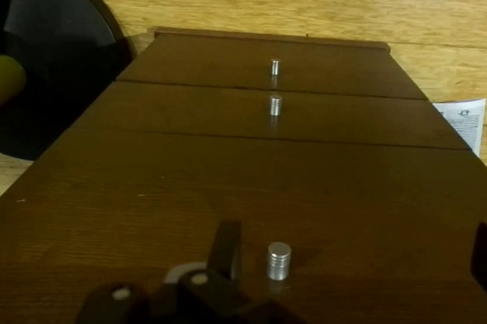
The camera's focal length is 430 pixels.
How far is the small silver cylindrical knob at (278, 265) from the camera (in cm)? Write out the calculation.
Actual size ~ 2.0 cm
Opposite edges: (277, 281), (280, 242)
Size in the image = sqrt((280 - 277)**2 + (281 - 242)**2) = 39 px
Distance from the camera = focal length * actual size / size in the image = 430 * 2.0 / 39 = 22.1 cm
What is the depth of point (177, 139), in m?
0.36
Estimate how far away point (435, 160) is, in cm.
35.9
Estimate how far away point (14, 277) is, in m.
0.21
